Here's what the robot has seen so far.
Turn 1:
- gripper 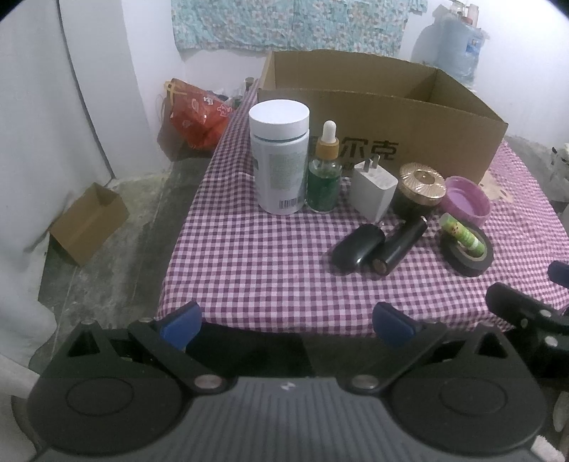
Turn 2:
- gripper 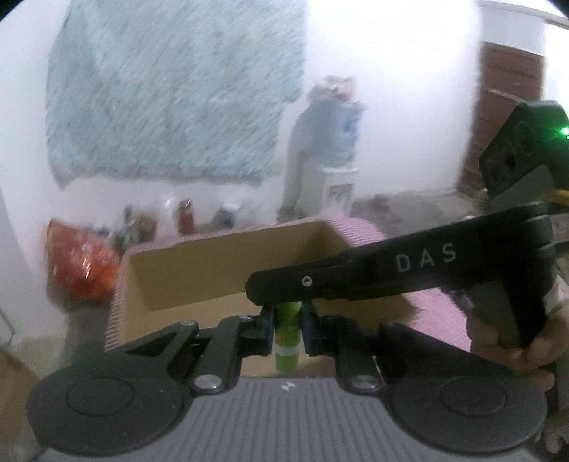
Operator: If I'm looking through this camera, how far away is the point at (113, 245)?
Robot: 1.101m
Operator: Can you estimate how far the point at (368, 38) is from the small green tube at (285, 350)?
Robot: 1.896m
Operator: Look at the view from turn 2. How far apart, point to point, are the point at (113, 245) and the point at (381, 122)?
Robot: 1.864m
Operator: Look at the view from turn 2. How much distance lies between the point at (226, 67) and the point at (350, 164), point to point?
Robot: 0.895m
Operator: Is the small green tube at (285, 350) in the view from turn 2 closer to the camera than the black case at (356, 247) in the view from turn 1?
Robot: yes
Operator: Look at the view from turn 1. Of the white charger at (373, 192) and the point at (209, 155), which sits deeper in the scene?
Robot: the point at (209, 155)
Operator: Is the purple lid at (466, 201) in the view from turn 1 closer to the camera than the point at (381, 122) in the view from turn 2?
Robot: yes
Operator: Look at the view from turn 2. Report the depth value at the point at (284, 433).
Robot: 0.043m
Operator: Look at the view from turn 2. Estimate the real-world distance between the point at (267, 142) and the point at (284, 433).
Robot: 1.549m
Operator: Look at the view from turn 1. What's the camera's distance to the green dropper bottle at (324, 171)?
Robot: 0.242m
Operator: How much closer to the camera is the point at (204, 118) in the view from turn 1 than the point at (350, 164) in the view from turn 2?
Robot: 0.551m
